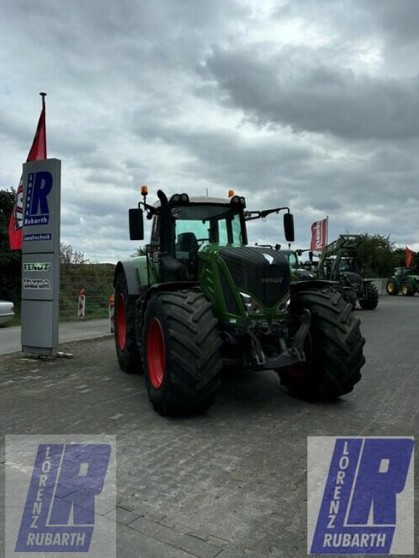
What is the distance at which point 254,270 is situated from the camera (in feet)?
18.6

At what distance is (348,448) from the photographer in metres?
4.52

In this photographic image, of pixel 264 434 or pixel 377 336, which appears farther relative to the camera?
pixel 377 336

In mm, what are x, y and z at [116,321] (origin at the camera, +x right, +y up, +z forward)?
(-1618, -735, 9004)

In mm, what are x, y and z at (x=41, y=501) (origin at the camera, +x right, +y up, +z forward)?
(-1160, -1542, 3577)

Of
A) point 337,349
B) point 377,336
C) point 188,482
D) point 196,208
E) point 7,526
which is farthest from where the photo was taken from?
point 377,336

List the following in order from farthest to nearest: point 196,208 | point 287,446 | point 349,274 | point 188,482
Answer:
point 349,274 > point 196,208 > point 287,446 > point 188,482

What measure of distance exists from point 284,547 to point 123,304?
6123mm

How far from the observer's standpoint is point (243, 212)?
7.33 metres

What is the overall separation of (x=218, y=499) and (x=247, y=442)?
1166mm

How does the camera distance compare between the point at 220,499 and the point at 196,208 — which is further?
the point at 196,208

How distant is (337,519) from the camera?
3.29m

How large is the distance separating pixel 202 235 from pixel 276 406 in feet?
8.08

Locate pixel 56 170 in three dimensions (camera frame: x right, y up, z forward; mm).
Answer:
(-2774, 1975, 9399)

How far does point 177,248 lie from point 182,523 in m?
4.11

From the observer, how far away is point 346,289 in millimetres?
19938

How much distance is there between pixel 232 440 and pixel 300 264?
59.1 ft

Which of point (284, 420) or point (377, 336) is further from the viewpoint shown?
point (377, 336)

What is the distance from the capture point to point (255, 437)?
4.79 metres

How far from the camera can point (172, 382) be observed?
505 centimetres

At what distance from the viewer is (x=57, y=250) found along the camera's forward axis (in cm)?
945

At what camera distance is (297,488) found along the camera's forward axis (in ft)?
12.2

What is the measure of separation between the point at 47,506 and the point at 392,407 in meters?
4.02
